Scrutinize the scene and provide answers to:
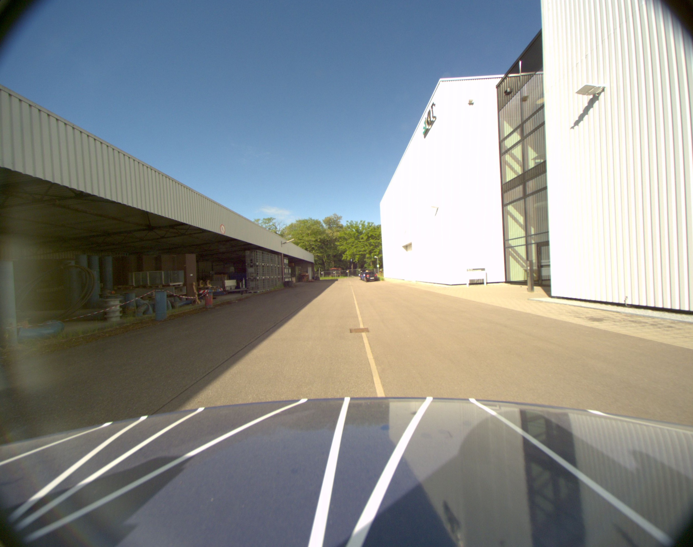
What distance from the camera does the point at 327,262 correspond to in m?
77.4

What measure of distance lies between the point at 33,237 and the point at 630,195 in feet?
89.0

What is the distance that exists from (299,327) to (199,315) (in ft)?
17.6

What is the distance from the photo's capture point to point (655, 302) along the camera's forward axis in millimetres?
5676

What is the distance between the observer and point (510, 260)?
1690 centimetres

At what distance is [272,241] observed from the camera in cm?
2349

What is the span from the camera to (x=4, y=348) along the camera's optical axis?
16.4ft

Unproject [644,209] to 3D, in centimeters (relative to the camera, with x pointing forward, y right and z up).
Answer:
(579, 707, 158)

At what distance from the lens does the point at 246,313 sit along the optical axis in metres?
10.4

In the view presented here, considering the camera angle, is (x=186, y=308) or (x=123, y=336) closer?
(x=123, y=336)

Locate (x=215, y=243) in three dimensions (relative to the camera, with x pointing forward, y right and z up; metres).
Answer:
(23.66, -12.88, 3.18)

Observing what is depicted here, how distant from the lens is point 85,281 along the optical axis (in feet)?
29.2

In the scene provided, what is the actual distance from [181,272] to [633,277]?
56.0 ft

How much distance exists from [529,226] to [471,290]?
278 inches

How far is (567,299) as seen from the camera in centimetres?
797

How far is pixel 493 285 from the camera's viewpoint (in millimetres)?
16707

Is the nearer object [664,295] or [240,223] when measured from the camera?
[664,295]

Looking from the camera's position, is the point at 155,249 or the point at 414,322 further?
the point at 155,249

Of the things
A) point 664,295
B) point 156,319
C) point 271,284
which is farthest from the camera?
point 271,284

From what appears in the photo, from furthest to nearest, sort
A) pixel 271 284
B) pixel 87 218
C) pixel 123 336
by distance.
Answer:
pixel 271 284 > pixel 87 218 > pixel 123 336

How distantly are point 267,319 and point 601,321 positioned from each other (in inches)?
378

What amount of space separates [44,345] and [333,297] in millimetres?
11851

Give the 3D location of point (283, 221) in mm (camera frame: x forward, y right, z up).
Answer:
(64492, -17111, 14475)
